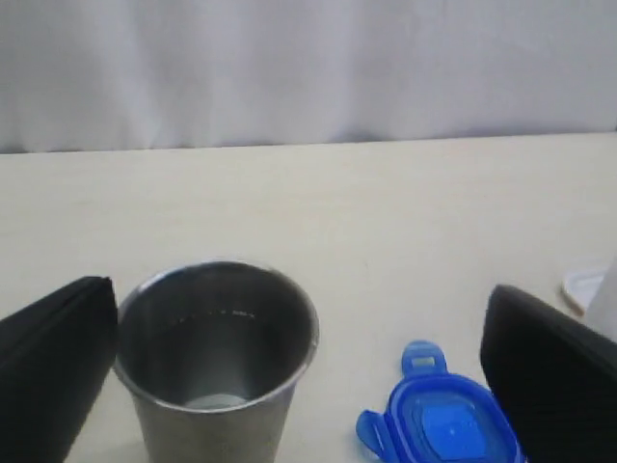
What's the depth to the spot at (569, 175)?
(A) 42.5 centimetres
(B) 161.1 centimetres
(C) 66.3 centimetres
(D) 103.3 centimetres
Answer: C
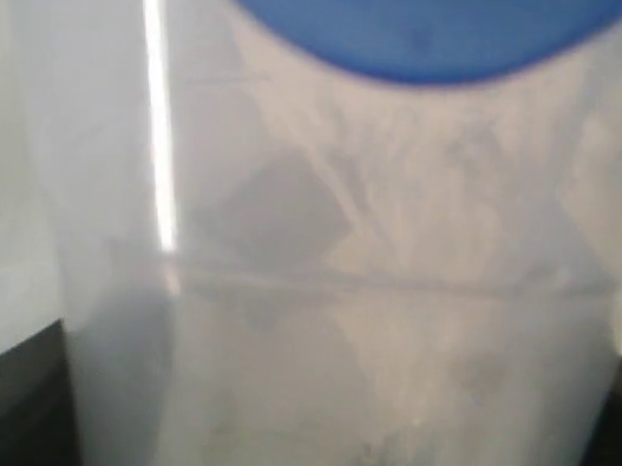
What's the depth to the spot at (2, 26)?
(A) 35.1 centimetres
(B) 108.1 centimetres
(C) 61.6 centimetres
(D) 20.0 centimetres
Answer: A
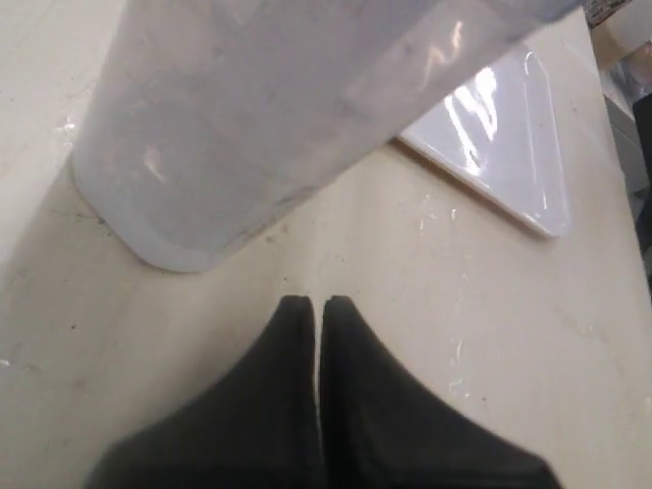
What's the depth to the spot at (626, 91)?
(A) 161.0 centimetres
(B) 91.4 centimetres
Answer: B
